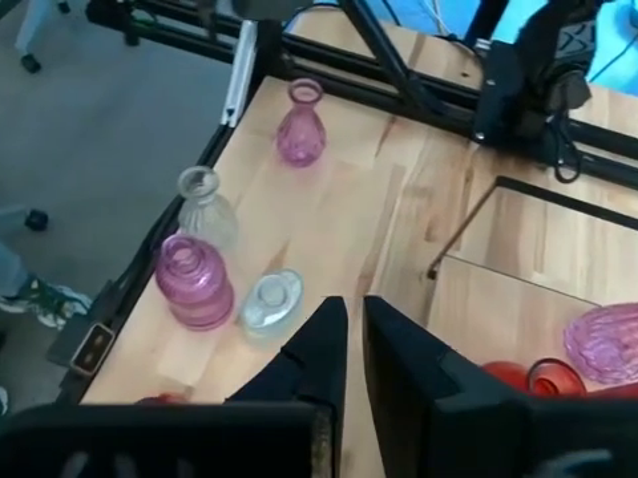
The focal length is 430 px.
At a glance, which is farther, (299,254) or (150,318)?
(299,254)

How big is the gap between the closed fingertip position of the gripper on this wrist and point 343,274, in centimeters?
37.9

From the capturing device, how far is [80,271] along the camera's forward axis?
1.329m

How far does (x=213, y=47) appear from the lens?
0.618 meters

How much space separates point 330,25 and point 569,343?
0.555 metres

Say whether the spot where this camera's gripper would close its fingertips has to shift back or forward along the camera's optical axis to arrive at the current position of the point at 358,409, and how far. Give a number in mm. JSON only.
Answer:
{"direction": "forward", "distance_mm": 311}

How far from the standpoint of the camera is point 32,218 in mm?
1356

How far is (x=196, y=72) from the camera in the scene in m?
1.765

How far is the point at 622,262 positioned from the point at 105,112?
1.695 m

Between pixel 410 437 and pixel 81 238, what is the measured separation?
152.8cm

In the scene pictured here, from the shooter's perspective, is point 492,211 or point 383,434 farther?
point 492,211

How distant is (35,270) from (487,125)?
1.352 m

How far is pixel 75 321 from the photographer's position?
38.1cm

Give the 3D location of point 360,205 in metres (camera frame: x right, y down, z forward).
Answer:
(0.051, -0.042, 0.531)

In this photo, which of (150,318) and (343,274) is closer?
(150,318)

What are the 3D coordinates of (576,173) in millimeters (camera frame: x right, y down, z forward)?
(343, -88, 576)

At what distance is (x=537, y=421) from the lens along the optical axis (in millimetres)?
35

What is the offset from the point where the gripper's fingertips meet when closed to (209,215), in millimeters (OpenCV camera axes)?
(-119, -42, 320)

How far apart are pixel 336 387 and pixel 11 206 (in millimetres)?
1658

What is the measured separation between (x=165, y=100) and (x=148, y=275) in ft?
4.621

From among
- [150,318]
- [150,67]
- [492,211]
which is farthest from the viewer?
[150,67]

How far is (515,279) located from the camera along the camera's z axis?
0.452 metres

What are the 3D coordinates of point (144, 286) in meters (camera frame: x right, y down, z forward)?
(-0.187, 0.050, 0.458)

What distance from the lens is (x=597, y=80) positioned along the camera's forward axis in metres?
2.009

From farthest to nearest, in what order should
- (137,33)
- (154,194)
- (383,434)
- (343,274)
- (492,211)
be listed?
1. (154,194)
2. (137,33)
3. (492,211)
4. (343,274)
5. (383,434)

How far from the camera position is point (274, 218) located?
0.512 m

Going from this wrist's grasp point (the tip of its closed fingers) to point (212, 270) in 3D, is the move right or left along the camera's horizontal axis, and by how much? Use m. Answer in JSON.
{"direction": "left", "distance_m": 0.103}
